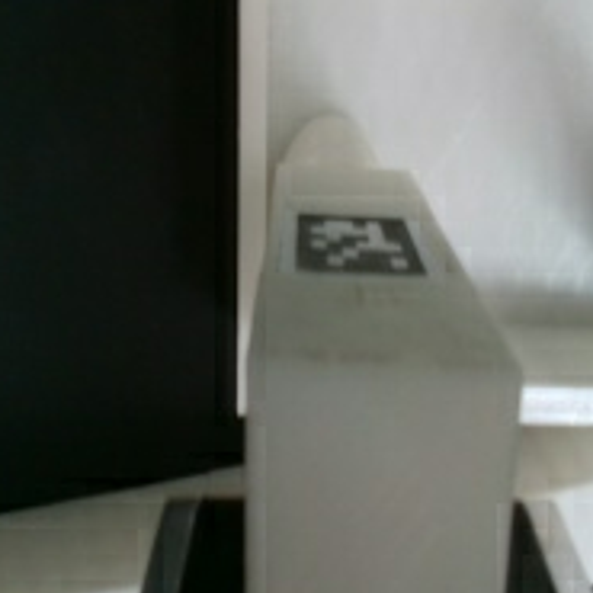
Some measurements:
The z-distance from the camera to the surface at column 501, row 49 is 14.7 centimeters.
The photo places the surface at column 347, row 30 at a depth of 14.4 centimeters.
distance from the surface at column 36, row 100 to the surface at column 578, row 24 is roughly 15.8 centimeters
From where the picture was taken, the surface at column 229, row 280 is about 15.9 centimeters away.
